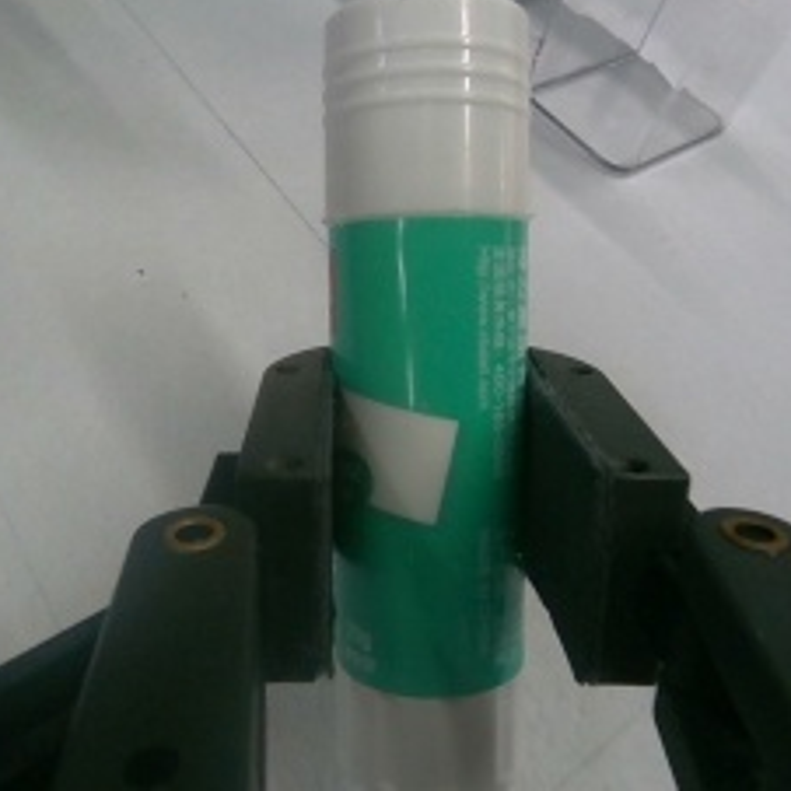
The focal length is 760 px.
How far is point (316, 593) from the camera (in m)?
0.073
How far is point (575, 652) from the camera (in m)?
0.080
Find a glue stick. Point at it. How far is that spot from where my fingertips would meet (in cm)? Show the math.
Where the fingertips would meet: pixel (419, 414), depth ≈ 11.2 cm
Glue stick: pixel (425, 47), depth ≈ 8.6 cm
Forward = object depth - fingertip depth = 8.6 - 11.2 = -2.6 cm
Right of the fingertips ≈ -0.1 cm
Down from the fingertips ≈ -4.3 cm
Straight-line distance = √(forward² + right² + down²) = √((-2.6)² + (-0.1)² + (-4.3)²) = 5.0 cm
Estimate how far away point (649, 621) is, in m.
0.075
